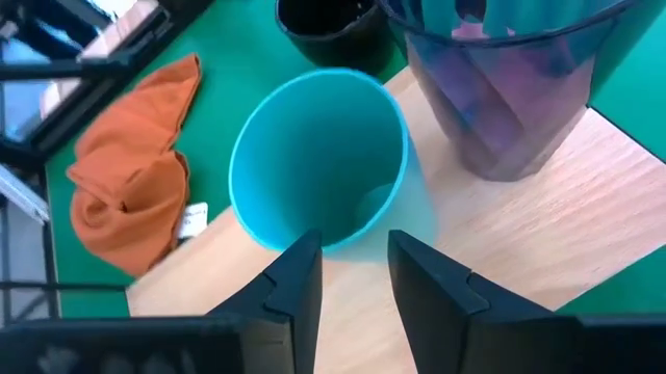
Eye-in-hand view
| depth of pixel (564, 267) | 19.5cm. |
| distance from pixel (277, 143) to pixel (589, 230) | 18.5cm. |
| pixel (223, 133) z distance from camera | 40.6cm. |
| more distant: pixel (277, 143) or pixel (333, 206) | Pixel (333, 206). |
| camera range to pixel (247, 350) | 3.5cm. |
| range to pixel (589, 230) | 19.5cm. |
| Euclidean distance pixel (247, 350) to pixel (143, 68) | 59.9cm. |
